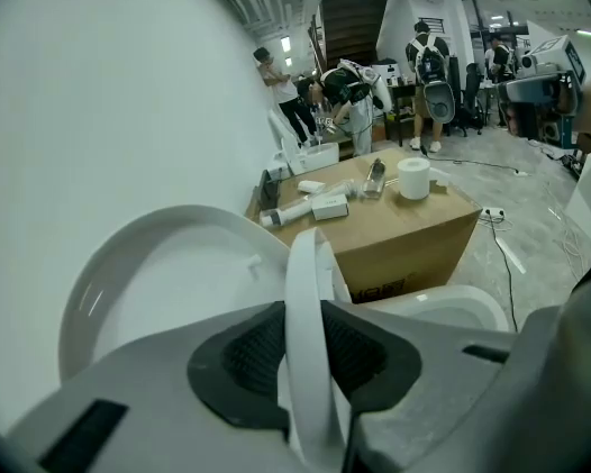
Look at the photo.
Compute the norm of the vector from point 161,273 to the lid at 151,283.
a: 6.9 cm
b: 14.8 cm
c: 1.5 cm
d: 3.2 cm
c
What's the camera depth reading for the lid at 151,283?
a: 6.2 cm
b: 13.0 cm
b
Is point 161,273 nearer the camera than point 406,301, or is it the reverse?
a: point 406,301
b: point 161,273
b
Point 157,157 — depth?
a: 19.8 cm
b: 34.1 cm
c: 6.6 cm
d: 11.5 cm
b
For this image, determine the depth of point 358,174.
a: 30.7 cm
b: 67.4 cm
b
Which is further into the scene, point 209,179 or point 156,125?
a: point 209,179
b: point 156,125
a
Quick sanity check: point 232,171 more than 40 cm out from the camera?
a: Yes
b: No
a
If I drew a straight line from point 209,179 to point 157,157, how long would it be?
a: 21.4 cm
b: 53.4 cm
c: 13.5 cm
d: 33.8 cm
a
